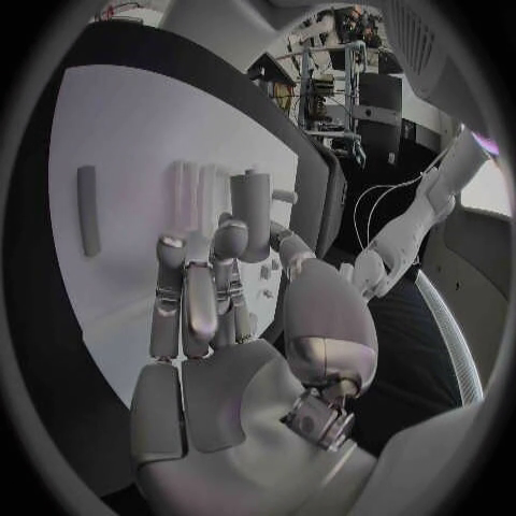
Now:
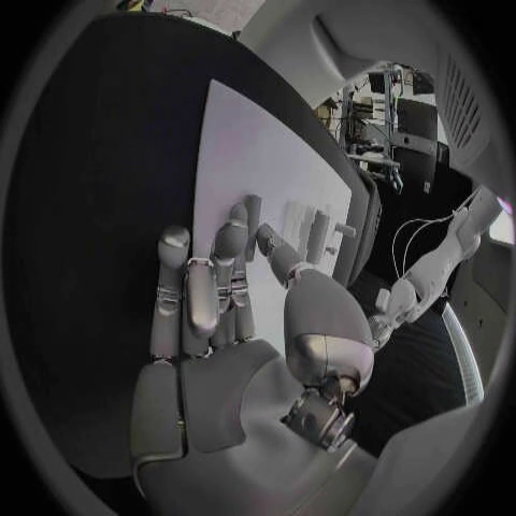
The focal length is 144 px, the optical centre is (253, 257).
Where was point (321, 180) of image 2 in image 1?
[239, 135]
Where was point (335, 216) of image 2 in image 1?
[274, 183]
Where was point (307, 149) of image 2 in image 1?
[207, 98]
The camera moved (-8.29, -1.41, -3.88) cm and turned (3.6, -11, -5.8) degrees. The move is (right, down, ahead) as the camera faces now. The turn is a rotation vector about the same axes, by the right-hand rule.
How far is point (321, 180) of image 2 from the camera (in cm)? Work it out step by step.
In image 1: (239, 135)
Lens distortion: too large to triangulate
Depth ≈ 20.1 cm
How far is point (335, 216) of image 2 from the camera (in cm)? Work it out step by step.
In image 1: (274, 183)
Lens distortion: too large to triangulate
Depth ≈ 27.2 cm
